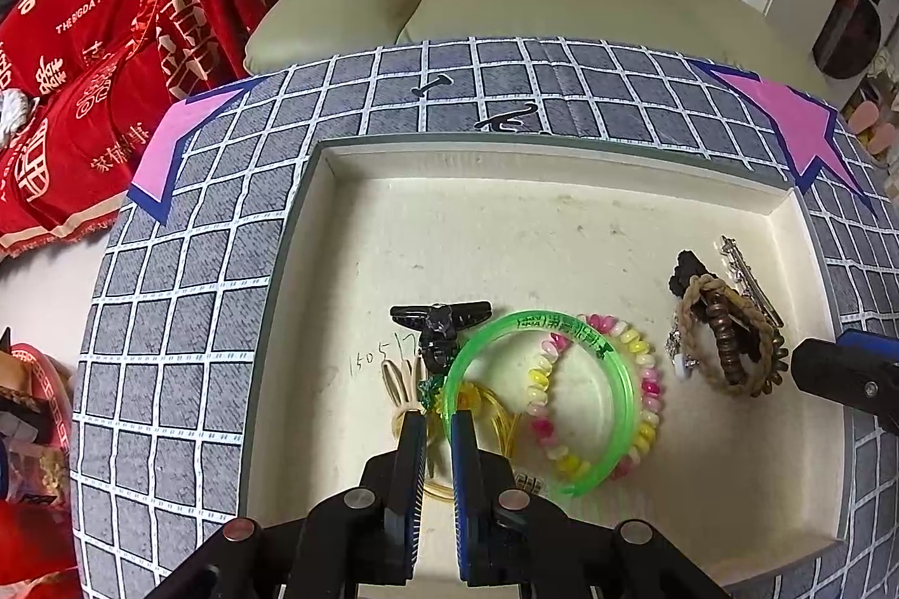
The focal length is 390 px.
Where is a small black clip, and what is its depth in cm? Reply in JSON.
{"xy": [437, 325], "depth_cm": 16.3}
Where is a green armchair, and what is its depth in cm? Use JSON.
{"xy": [364, 1], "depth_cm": 43.3}
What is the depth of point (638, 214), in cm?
19.2
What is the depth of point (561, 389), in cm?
16.4
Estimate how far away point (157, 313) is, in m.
0.20
